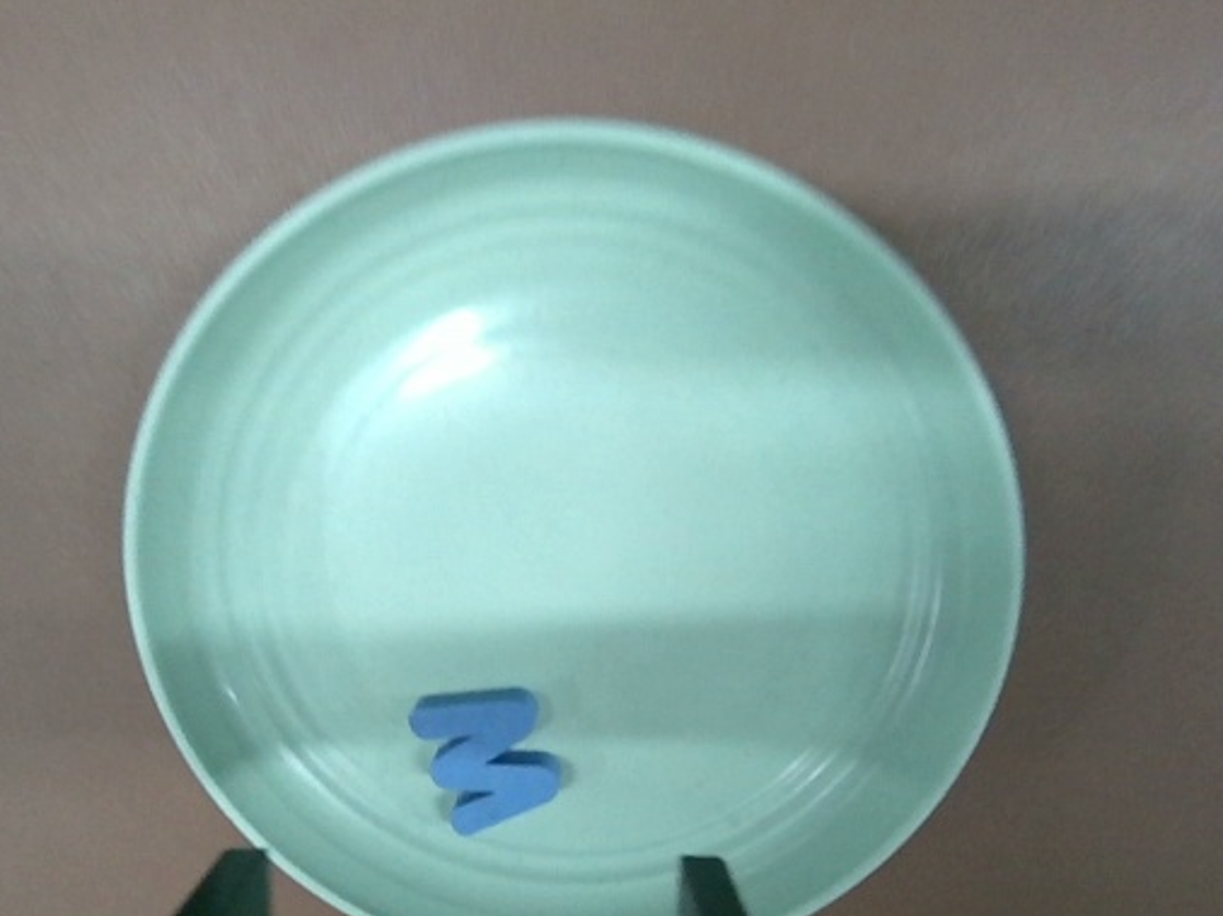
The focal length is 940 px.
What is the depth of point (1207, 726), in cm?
23.6
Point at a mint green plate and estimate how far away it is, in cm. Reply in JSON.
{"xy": [569, 412], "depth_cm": 21.9}
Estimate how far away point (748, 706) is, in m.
0.237
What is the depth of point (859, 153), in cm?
20.3
